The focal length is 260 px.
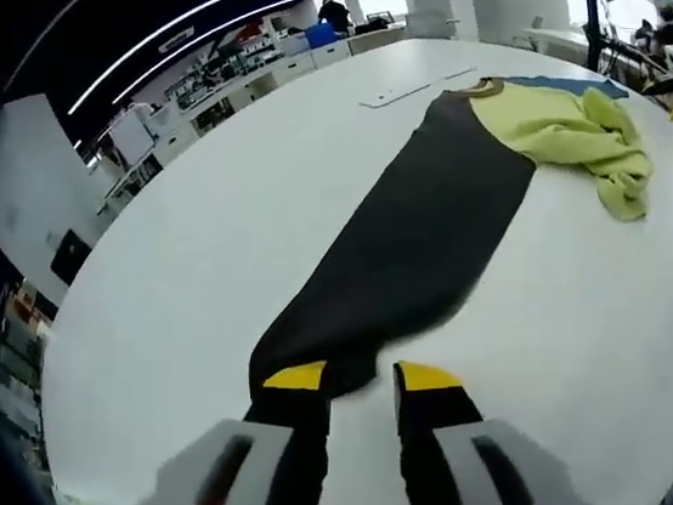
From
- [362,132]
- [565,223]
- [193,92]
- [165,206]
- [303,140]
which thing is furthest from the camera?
[193,92]

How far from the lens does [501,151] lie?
0.686 ft

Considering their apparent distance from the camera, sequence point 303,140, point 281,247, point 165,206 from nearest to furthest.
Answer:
point 281,247
point 303,140
point 165,206

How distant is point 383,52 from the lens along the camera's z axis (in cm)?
71.7

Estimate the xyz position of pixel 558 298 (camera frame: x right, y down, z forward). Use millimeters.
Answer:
(140, 29, 116)

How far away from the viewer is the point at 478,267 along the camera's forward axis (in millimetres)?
152

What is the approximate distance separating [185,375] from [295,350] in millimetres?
121

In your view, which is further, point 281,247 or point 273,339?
point 281,247

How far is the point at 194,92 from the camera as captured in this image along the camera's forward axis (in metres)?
3.978

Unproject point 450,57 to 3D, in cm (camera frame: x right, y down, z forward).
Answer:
(29.3, -53.6, 49.5)

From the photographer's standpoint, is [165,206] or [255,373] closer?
[255,373]

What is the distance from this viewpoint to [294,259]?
21.6 centimetres

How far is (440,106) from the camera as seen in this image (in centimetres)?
29.5

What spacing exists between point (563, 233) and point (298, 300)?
8.36 inches

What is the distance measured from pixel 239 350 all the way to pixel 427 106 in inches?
15.22

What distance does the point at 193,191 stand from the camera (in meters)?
0.418

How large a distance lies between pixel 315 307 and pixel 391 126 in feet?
0.842

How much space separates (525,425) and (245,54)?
20.145ft

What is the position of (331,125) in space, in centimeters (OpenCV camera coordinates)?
(-1.2, -19.9, 36.8)

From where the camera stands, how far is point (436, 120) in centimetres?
27.9

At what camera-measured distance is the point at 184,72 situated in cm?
386.4

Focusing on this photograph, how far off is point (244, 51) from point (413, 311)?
19.901 ft

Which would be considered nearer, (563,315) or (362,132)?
(563,315)
